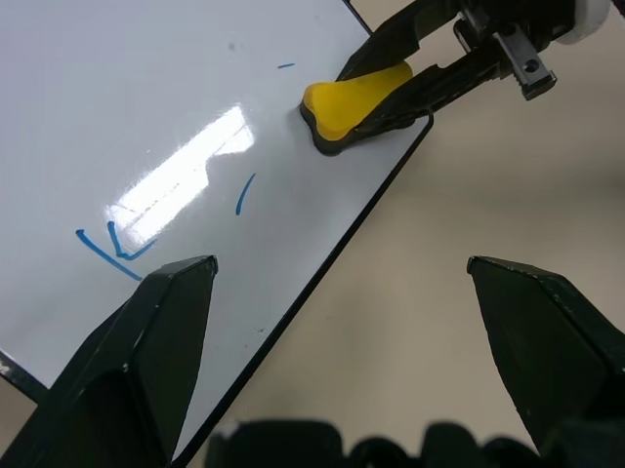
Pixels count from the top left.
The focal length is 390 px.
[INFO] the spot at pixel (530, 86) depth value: 6.4 in
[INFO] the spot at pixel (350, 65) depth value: 8.2 in
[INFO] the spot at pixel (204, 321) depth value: 3.8 in
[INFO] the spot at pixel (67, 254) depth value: 5.3 in
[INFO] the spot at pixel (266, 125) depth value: 7.8 in
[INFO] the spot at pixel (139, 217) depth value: 6.0 in
